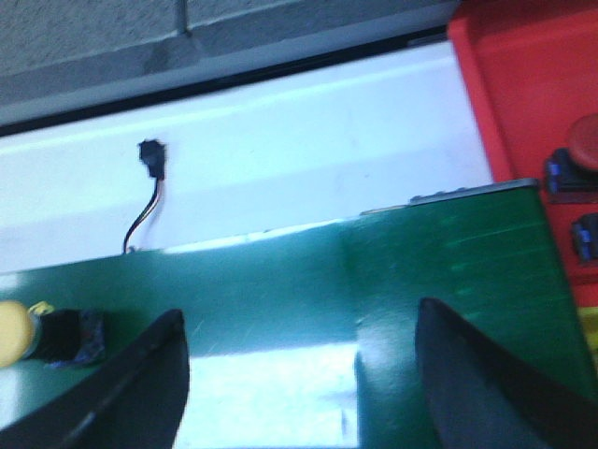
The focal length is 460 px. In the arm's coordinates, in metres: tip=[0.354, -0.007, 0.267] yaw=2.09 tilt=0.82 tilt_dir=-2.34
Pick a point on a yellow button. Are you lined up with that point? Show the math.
Yellow button: at (17, 329)
Where the gripper would land if lowered vertically: (388, 380)
Offset right in the picture ≈ -0.181 m
Offset up in the picture ≈ 0.028 m
Picture right, in the arm's axes = (cos(yaw), sin(yaw)) = (cos(2.09), sin(2.09)) = (-0.496, 0.868)
Picture up, in the arm's axes = (-sin(yaw), cos(yaw)) = (-0.868, -0.496)
Move = offset right * picture right + offset up * picture up = -0.181 * (-0.496, 0.868) + 0.028 * (-0.868, -0.496) = (0.065, -0.171) m
New position = tip + move = (0.354, -0.007) + (0.065, -0.171) = (0.419, -0.178) m
Length of the move = sqrt(0.065^2 + (-0.171)^2) = 0.183 m
Lined up (within 0.02 m)? 0.183 >= 0.02, so no
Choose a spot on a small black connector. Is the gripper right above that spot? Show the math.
Small black connector: at (152, 152)
Where the gripper would land if lowered vertically: (388, 380)
Offset right in the picture ≈ -0.198 m
Offset up in the picture ≈ 0.209 m
Picture right, in the arm's axes = (cos(yaw), sin(yaw)) = (cos(2.09), sin(2.09)) = (-0.496, 0.868)
Picture up, in the arm's axes = (-sin(yaw), cos(yaw)) = (-0.868, -0.496)
Move = offset right * picture right + offset up * picture up = -0.198 * (-0.496, 0.868) + 0.209 * (-0.868, -0.496) = (-0.083, -0.276) m
New position = tip + move = (0.354, -0.007) + (-0.083, -0.276) = (0.271, -0.283) m
Length of the move = sqrt((-0.083)^2 + (-0.276)^2) = 0.288 m
Lined up (within 0.02 m)? 0.288 >= 0.02, so no
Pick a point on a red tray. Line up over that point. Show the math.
Red tray: at (526, 51)
Where the gripper would land if lowered vertically: (388, 380)
Offset right in the picture ≈ 0.129 m
Offset up in the picture ≈ 0.246 m
Picture right, in the arm's axes = (cos(yaw), sin(yaw)) = (cos(2.09), sin(2.09)) = (-0.496, 0.868)
Picture up, in the arm's axes = (-sin(yaw), cos(yaw)) = (-0.868, -0.496)
Move = offset right * picture right + offset up * picture up = 0.129 * (-0.496, 0.868) + 0.246 * (-0.868, -0.496) = (-0.278, -0.010) m
New position = tip + move = (0.354, -0.007) + (-0.278, -0.010) = (0.076, -0.017) m
Length of the move = sqrt((-0.278)^2 + (-0.010)^2) = 0.278 m
Lined up to begin with (within 0.02 m)? 0.278 >= 0.02, so no
